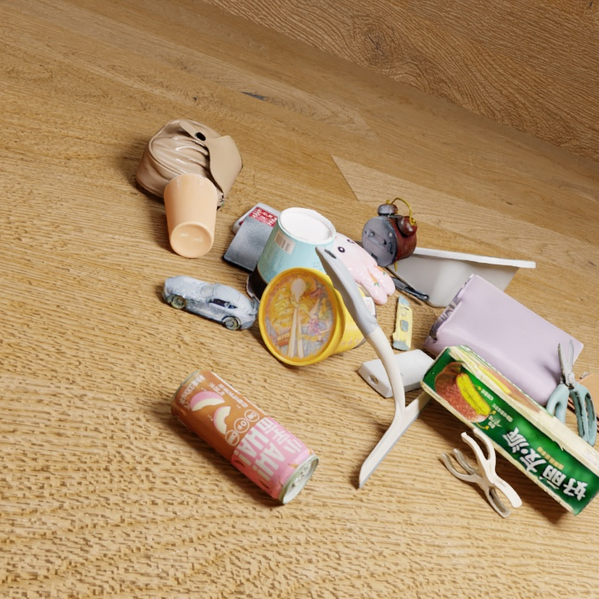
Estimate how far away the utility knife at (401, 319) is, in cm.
115.6
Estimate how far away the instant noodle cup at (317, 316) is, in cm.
95.5
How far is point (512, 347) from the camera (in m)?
1.06
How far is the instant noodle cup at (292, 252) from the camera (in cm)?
102.5
